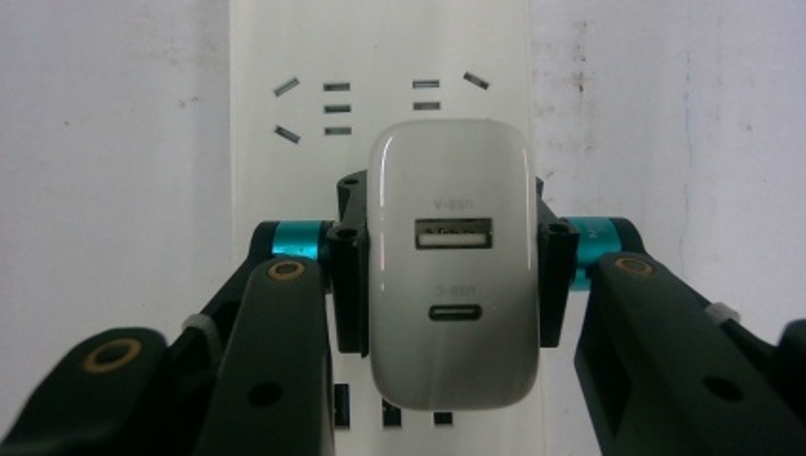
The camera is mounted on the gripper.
Before I pick it up, is the white charger located at (453, 276) wider than 7.4 centimeters?
a: No
b: Yes
Answer: a
Give me the longest visible dimension of the white charger located at (453, 276).
a: 3.0 centimeters
b: 5.8 centimeters
c: 1.5 centimeters
d: 11.3 centimeters
Answer: b
need distance the power strip located at (381, 48) to the white charger located at (453, 276)
a: 13.1 centimeters
b: 7.3 centimeters
Answer: b
